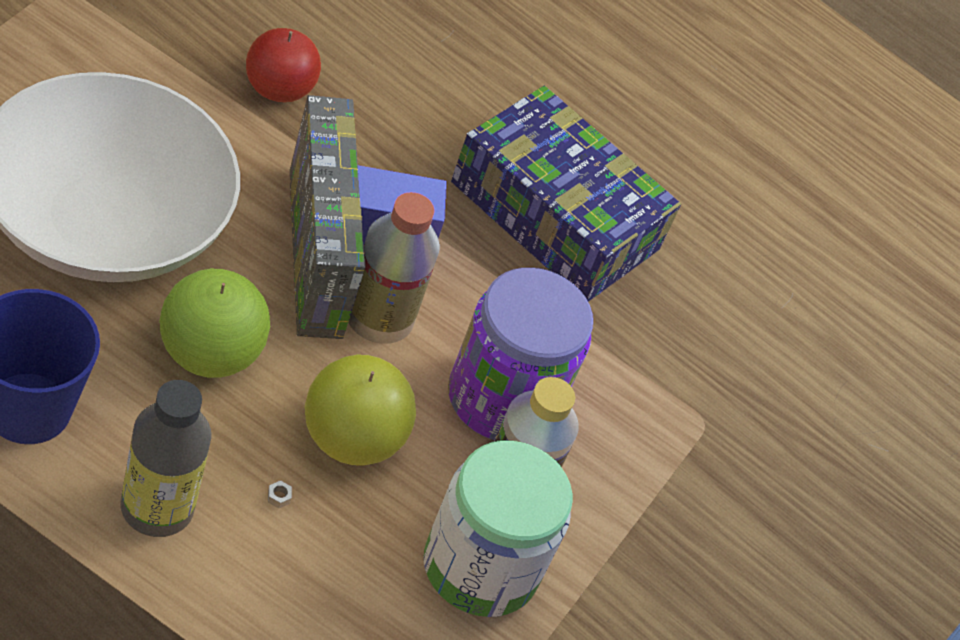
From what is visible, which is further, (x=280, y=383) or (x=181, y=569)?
(x=280, y=383)

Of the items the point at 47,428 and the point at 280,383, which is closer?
the point at 47,428

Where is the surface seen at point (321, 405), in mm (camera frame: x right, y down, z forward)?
(-114, 61, 1468)

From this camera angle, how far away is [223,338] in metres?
1.48

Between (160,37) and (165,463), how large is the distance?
0.50 metres

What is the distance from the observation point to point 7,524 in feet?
7.47

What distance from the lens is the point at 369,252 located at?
1.52 meters

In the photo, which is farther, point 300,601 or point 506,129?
point 506,129

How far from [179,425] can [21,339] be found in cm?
18.2

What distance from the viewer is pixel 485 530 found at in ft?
4.53

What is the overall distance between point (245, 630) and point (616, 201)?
1.563 ft

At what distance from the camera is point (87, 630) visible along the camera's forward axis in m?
2.22

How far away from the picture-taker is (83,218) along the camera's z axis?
1.59 meters

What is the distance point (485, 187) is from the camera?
5.502 ft

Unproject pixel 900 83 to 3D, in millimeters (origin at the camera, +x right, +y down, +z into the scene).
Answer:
(392, -221, 1912)

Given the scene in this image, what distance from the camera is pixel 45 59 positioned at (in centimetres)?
168.3

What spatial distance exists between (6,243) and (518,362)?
1.334 ft
